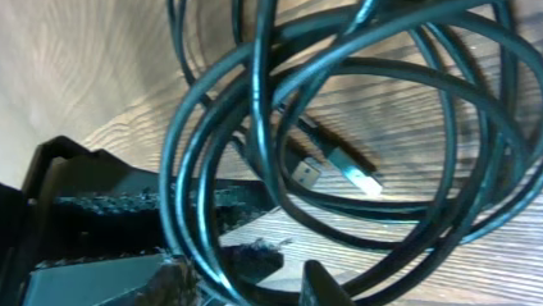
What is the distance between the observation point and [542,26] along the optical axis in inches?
4.65

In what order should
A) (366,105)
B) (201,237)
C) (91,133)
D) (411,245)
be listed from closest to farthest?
(201,237) → (411,245) → (366,105) → (91,133)

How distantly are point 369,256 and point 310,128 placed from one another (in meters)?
0.09

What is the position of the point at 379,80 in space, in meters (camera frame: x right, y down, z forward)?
(0.043, -0.029, 0.167)

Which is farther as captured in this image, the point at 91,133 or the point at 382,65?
the point at 91,133

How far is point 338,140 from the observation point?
8.05 inches

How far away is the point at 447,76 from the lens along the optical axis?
0.12m

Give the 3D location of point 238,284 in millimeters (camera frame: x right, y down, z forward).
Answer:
(-9, 37, 121)

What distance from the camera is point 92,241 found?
0.530 feet

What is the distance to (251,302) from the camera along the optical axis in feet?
0.40

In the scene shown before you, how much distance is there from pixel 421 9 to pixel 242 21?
0.13m

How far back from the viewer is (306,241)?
28.3cm

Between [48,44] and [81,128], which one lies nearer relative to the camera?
[48,44]

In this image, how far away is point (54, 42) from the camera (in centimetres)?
41.9

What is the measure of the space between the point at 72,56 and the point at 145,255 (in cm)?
34.3

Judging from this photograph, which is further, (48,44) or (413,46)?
(48,44)

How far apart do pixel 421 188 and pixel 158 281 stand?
0.14 m

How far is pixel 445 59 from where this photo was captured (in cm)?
14.3

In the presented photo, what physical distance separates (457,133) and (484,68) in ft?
0.09

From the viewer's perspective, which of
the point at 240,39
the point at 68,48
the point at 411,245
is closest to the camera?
the point at 411,245

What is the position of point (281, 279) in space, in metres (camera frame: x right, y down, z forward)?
(0.008, 0.104, 0.350)

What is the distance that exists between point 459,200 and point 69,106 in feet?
1.64

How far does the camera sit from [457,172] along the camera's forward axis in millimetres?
167
